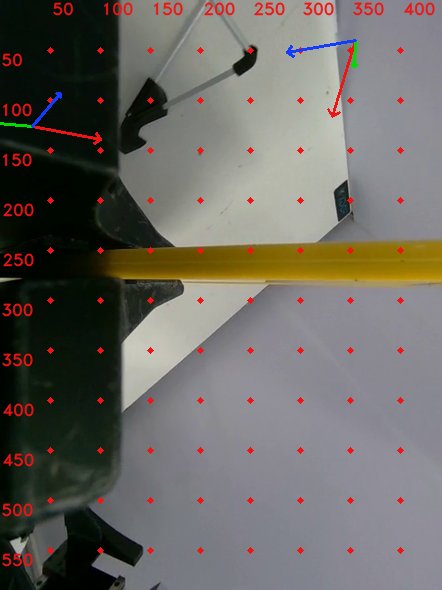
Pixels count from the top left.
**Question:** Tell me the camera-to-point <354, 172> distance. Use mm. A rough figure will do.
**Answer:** 651 millimeters

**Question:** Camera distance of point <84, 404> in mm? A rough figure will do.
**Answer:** 33 millimeters

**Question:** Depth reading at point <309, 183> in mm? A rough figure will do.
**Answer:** 616 millimeters

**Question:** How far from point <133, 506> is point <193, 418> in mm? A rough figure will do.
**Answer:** 222 millimeters

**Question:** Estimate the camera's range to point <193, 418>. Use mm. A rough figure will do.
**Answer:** 778 millimeters

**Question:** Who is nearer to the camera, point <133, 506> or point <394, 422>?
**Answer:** point <394, 422>

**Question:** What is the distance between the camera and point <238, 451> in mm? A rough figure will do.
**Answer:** 722 millimeters

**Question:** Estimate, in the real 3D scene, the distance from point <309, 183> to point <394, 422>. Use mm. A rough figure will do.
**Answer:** 449 millimeters

